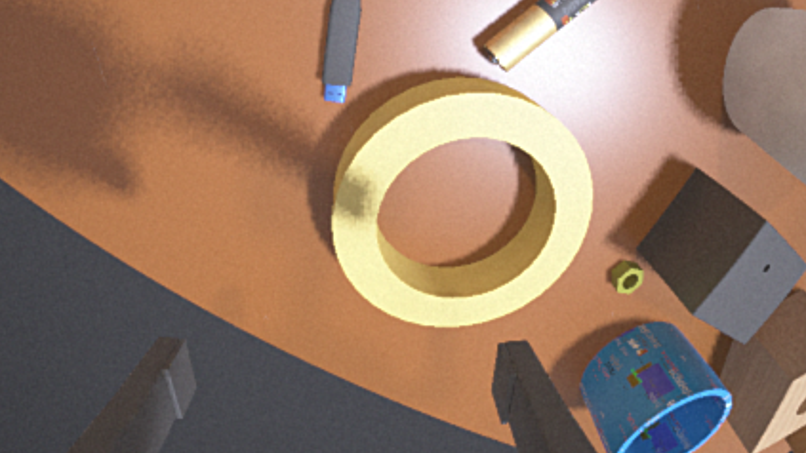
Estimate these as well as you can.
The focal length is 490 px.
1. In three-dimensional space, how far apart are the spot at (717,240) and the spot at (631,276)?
Roughly 6.2 cm.
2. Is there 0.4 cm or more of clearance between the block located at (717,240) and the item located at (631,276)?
Yes.
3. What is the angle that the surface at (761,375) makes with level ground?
Roughly 90°.
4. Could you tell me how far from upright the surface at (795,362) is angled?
Roughly 0°.
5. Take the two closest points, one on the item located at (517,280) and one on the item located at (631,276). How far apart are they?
Roughly 4.9 cm.
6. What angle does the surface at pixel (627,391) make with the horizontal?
Roughly 89°.
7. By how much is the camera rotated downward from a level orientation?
Roughly 58°.
